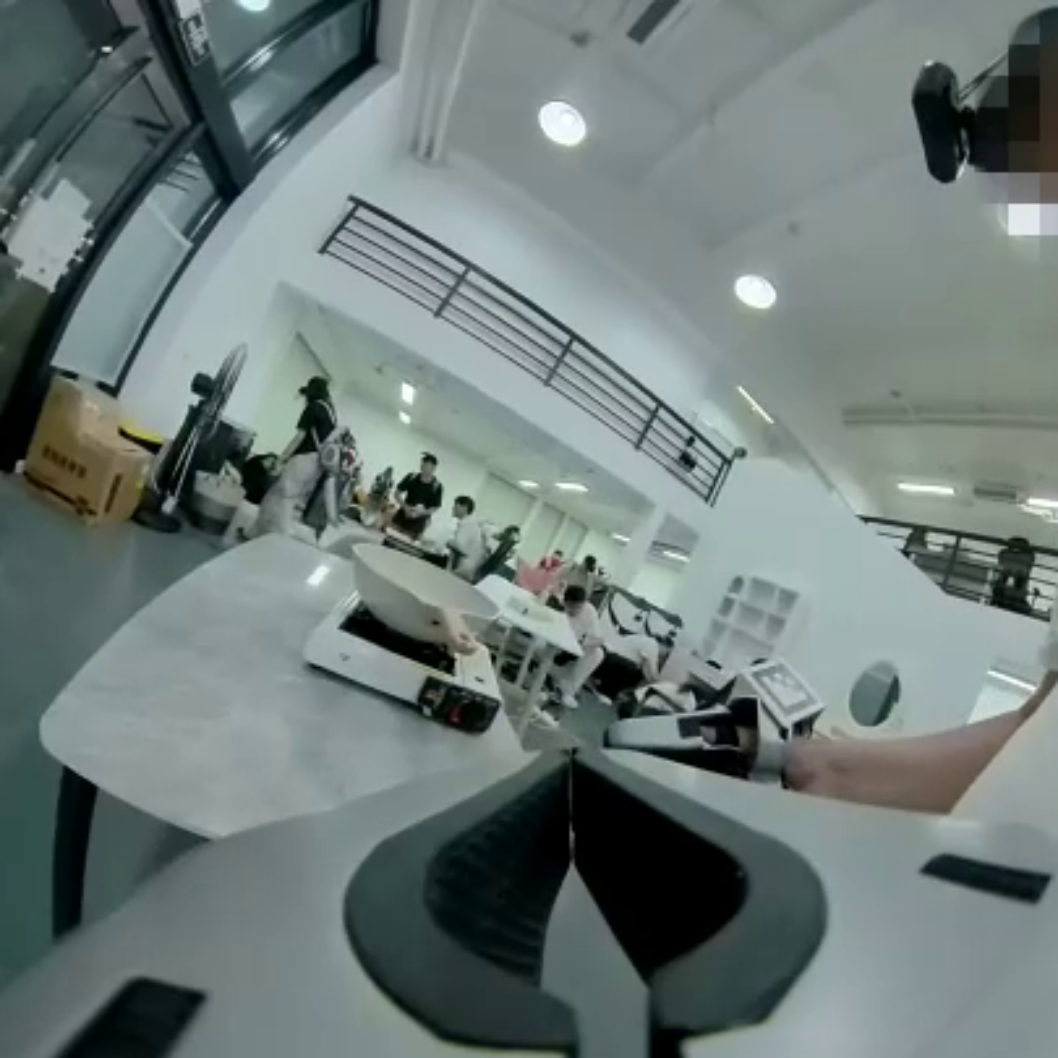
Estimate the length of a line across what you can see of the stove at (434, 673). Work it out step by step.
Actual size: about 31.9 cm
Edge pixels: (320, 625), (501, 702)
Size in the image = sqrt((501 - 320)^2 + (702 - 625)^2) = 197 px
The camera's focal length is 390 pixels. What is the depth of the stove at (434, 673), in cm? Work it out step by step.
Distance from the camera = focal length * actual size / size in the image = 390 * 31.9 / 197 = 63.2 cm
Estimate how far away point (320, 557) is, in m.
1.093
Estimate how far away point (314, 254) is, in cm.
316.2
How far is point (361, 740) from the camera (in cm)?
47.2
